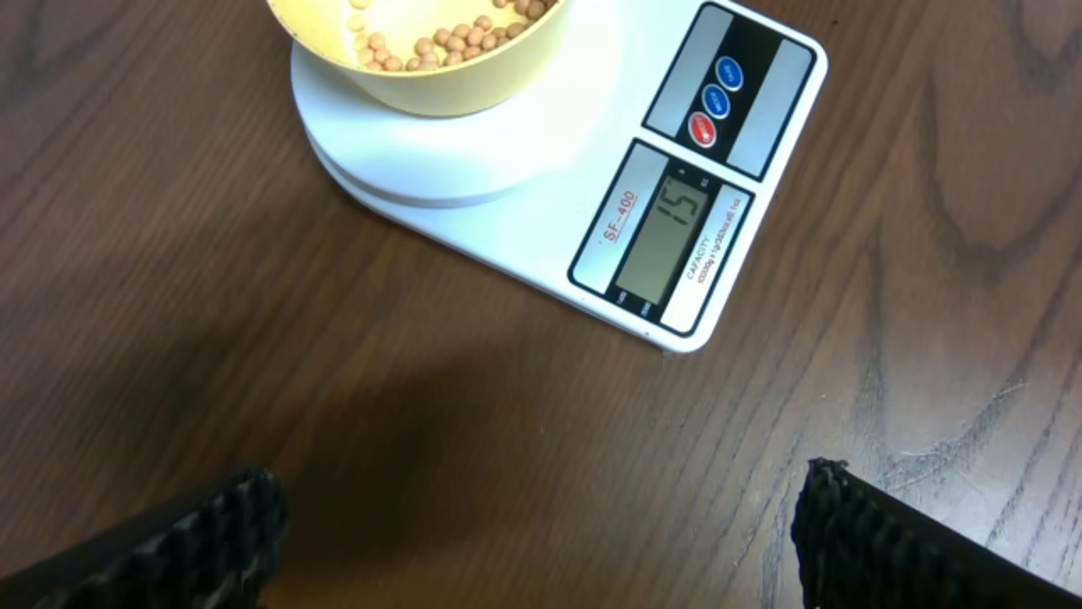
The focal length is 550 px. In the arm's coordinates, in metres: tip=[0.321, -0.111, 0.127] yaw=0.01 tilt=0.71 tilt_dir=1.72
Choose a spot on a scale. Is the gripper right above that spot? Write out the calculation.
Scale: at (595, 185)
Spot straight below the gripper: (580, 466)
Error right in the picture: about 0.008 m
Error up in the picture: about 0.113 m
Picture right, in the arm's axes = (cos(yaw), sin(yaw)) = (cos(0.01), sin(0.01)) = (1.000, 0.010)
Picture up, in the arm's axes = (-sin(yaw), cos(yaw)) = (-0.010, 1.000)
Move = error right * picture right + error up * picture up = 0.008 * (1.000, 0.010) + 0.113 * (-0.010, 1.000) = (0.007, 0.113) m
Goal = tip + move = (0.321, -0.111) + (0.007, 0.113) = (0.328, 0.002) m
Distance to move = sqrt(0.007^2 + 0.113^2) = 0.113 m
Lined up (within 0.02 m)? 0.113 >= 0.02, so no
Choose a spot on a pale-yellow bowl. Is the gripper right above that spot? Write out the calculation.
Pale-yellow bowl: at (452, 92)
Spot straight below the gripper: (580, 466)
Error right in the picture: about -0.041 m
Error up in the picture: about 0.129 m
Picture right, in the arm's axes = (cos(yaw), sin(yaw)) = (cos(0.01), sin(0.01)) = (1.000, 0.010)
Picture up, in the arm's axes = (-sin(yaw), cos(yaw)) = (-0.010, 1.000)
Move = error right * picture right + error up * picture up = -0.041 * (1.000, 0.010) + 0.129 * (-0.010, 1.000) = (-0.042, 0.129) m
Goal = tip + move = (0.321, -0.111) + (-0.042, 0.129) = (0.279, 0.018) m
Distance to move = sqrt((-0.042)^2 + 0.129^2) = 0.136 m
Lined up (within 0.02 m)? 0.136 >= 0.02, so no
